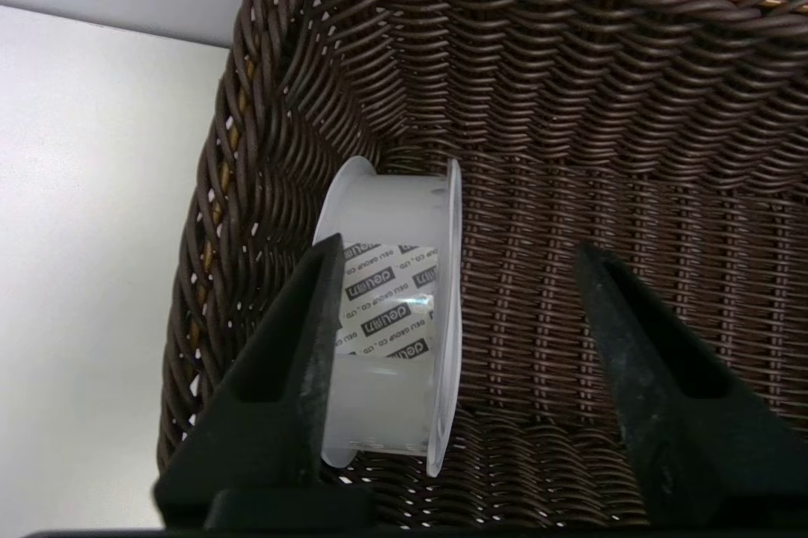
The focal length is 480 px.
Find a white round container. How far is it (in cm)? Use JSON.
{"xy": [393, 214], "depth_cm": 13.7}
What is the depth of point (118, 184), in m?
0.257
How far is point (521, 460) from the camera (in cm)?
20.0
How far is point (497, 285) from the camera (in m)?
0.237
